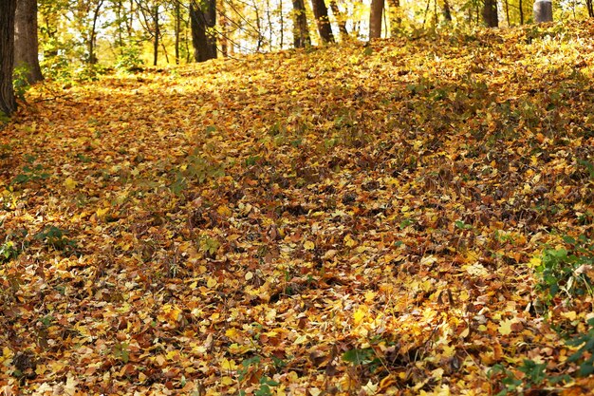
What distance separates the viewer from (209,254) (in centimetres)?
697

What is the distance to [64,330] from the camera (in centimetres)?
589

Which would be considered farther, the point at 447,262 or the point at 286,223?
the point at 286,223

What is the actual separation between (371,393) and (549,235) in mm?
2794

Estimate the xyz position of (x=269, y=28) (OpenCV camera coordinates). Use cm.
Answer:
(-89, -559, 2100)

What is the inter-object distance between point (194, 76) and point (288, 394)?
35.5ft

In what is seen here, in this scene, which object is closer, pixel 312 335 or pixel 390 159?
pixel 312 335

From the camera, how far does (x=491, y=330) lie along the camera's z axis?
176 inches

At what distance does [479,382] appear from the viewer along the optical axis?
12.8 feet

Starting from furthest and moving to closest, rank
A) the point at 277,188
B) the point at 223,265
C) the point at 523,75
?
the point at 523,75, the point at 277,188, the point at 223,265

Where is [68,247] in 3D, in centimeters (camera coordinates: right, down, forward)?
(-273, 59, 758)

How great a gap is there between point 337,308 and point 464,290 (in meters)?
1.09

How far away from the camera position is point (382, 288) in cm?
571

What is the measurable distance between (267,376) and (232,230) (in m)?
2.96

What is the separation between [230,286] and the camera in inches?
248

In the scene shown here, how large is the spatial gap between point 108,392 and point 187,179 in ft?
14.2

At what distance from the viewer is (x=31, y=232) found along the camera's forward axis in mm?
7938

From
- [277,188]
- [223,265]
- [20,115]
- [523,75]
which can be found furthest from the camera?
[20,115]

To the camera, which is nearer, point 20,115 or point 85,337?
point 85,337

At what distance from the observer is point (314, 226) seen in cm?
730

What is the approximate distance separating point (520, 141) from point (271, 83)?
5661 millimetres

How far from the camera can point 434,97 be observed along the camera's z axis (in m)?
9.93

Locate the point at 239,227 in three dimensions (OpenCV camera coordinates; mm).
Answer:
(-680, 348, 7512)
